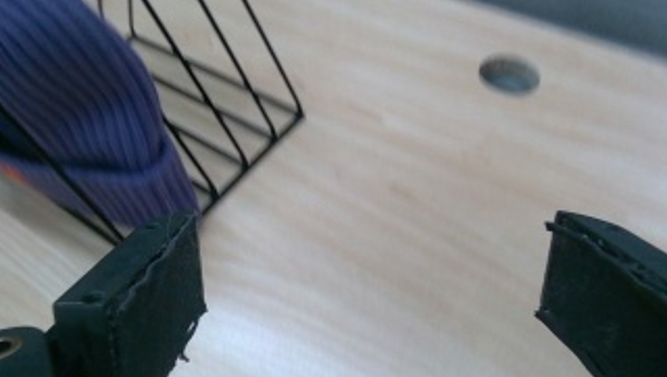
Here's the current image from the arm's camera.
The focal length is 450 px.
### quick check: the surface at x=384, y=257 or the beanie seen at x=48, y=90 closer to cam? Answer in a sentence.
Comparing how far the surface at x=384, y=257 and the beanie seen at x=48, y=90 are from the camera, the nearer is the beanie seen at x=48, y=90.

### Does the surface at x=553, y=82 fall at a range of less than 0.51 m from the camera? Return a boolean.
True

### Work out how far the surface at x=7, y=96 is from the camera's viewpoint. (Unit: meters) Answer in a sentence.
The camera is separated from the surface at x=7, y=96 by 0.206 m.

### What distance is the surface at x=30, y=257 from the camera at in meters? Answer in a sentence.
From where the picture was taken, the surface at x=30, y=257 is about 0.275 m away.

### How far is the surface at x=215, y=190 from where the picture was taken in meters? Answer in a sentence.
The distance from the camera to the surface at x=215, y=190 comes out to 0.300 m.

